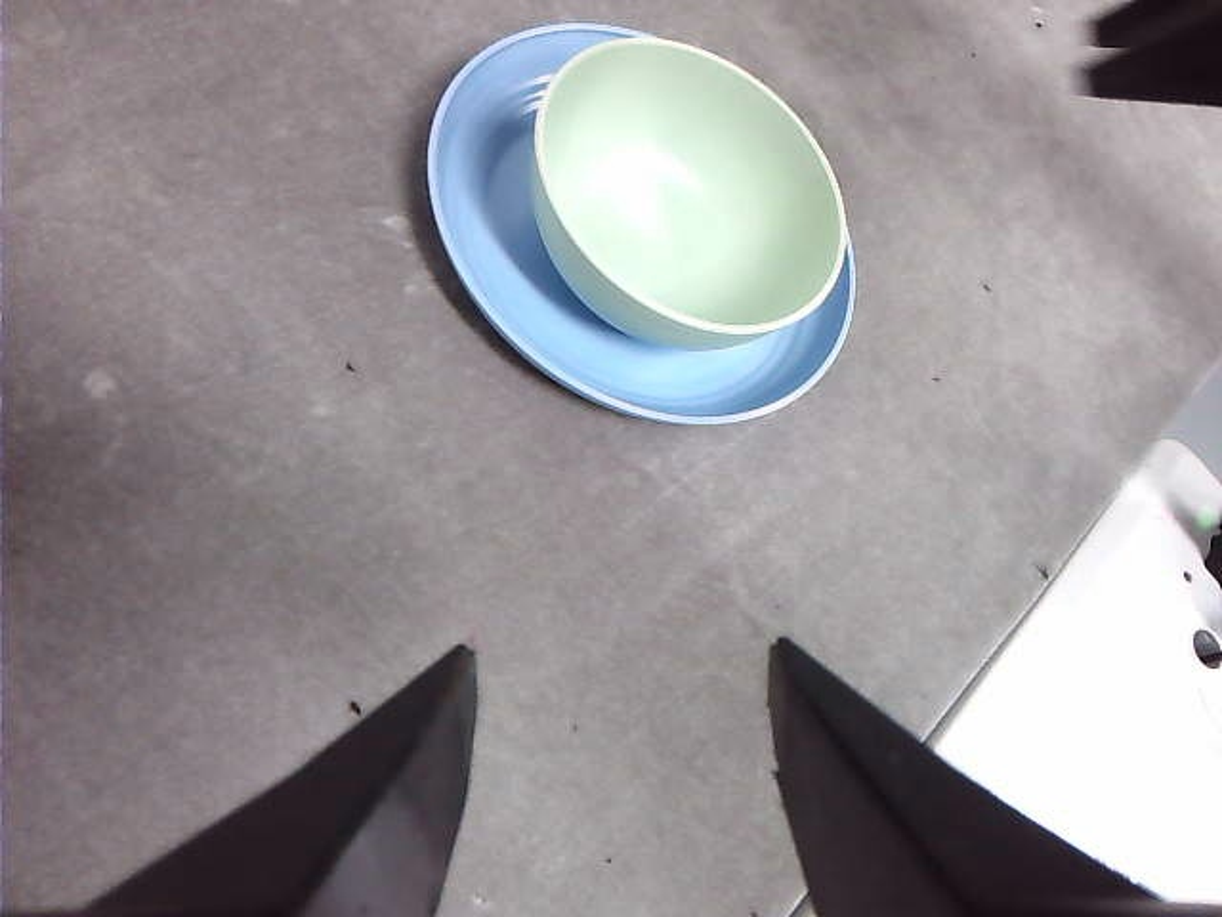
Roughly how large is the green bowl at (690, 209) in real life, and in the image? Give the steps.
Real size ≈ 13.8 cm
Opposite edges: (621, 40), (742, 341)
Size in pixels = sqrt((742 - 621)^2 + (341 - 40)^2) = 324 px
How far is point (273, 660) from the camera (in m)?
0.28
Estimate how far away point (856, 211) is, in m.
0.47
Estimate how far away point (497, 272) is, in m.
0.35
